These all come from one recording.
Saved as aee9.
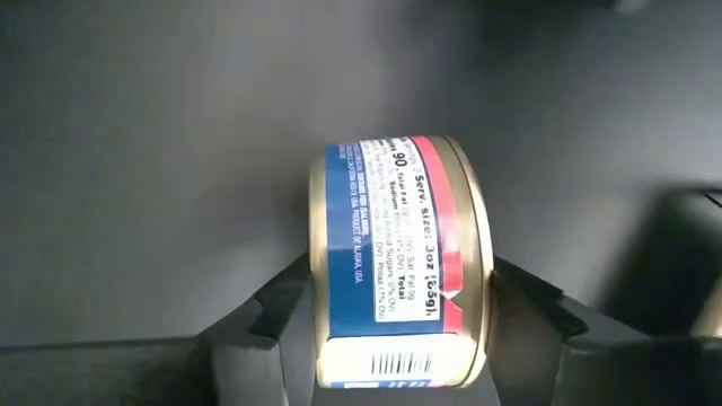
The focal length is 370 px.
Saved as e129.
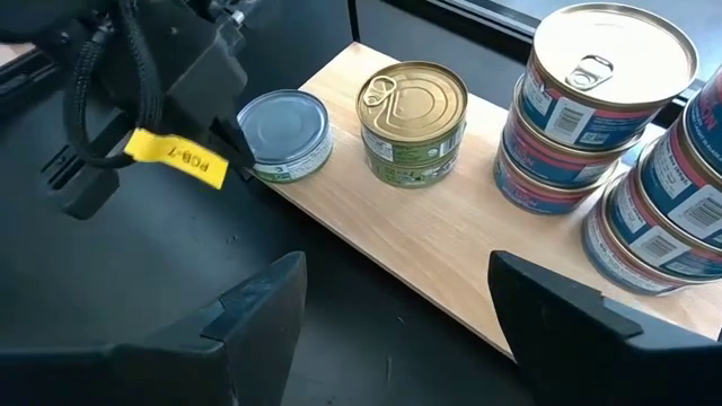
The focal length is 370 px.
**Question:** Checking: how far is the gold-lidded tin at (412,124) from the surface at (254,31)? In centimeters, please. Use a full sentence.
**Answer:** Going straight from the gold-lidded tin at (412,124) to the surface at (254,31) covers 37.4 cm.

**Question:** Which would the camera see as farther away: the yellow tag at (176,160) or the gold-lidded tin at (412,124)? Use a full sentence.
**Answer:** Given the yellow tag at (176,160) and the gold-lidded tin at (412,124), the farther one from the lens is the gold-lidded tin.

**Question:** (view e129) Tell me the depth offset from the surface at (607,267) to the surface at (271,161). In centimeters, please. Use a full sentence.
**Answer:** The camera's distance to the surface at (271,161) is greater than its distance to the surface at (607,267) by 6.6 cm.

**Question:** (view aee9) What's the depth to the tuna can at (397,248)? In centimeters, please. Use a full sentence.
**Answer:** The depth of the tuna can at (397,248) is 8.3 cm.

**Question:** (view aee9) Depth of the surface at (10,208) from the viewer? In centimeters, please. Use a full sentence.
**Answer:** The camera depth at the surface at (10,208) is 17.7 cm.

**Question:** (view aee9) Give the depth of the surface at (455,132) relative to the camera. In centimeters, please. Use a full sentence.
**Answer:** The surface at (455,132) sits 21.5 cm from the camera.

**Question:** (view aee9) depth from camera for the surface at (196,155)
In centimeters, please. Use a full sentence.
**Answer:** The surface at (196,155) is at a depth of 19.1 cm.

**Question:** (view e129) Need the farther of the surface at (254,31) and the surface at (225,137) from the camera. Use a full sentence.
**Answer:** For the surface at (254,31) versus the surface at (225,137), the deeper object is the surface at (254,31).

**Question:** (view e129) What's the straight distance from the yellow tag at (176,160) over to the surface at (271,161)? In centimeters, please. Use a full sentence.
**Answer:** The surface at (271,161) lies at a distance from the yellow tag at (176,160) of about 10.9 cm.

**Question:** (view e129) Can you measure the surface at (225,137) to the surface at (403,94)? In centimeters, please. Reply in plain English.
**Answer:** Straight-line distance, the surface at (225,137) to the surface at (403,94): 13.7 cm.

